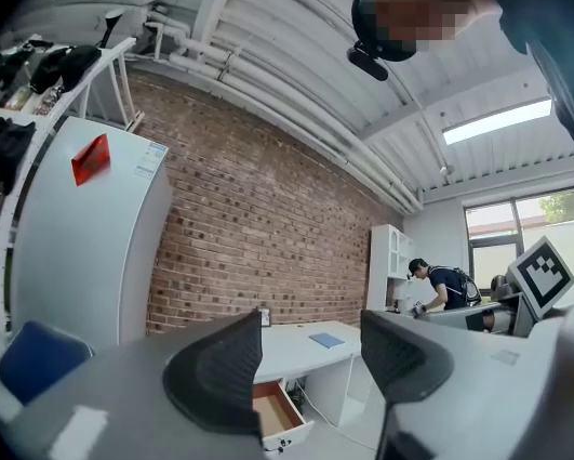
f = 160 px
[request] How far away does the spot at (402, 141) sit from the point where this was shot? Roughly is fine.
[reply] 1.6 m
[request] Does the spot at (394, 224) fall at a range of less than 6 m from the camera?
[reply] yes
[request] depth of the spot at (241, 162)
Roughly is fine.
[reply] 1.3 m
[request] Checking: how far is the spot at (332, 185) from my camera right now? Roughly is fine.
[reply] 1.8 m
